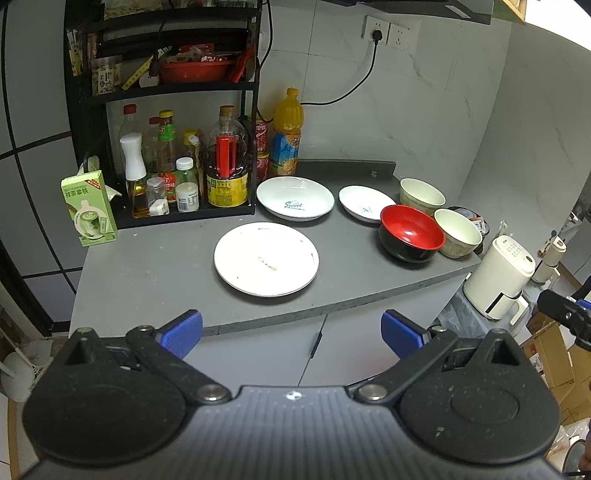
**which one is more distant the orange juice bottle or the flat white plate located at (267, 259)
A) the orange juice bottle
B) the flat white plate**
A

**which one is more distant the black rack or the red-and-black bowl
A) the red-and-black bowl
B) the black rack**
A

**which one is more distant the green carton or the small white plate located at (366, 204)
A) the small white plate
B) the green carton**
A

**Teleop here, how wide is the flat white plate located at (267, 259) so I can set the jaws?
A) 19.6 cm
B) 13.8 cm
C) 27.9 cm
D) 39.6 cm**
A

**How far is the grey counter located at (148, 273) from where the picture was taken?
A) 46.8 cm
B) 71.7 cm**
A

